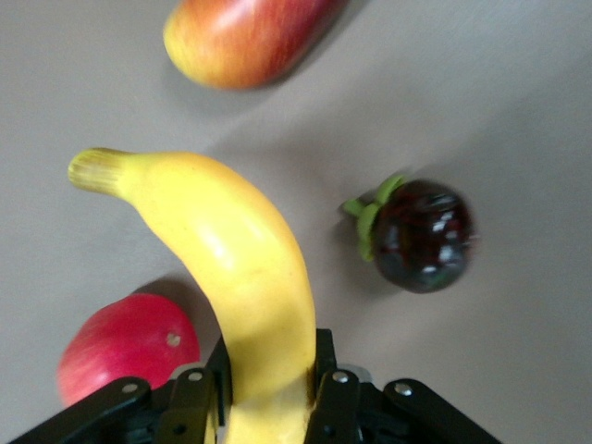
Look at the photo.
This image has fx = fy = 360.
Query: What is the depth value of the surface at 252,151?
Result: 22.7 centimeters from the camera.
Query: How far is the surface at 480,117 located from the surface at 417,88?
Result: roughly 4.1 centimeters
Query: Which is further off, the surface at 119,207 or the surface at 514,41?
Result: The surface at 119,207 is further away.
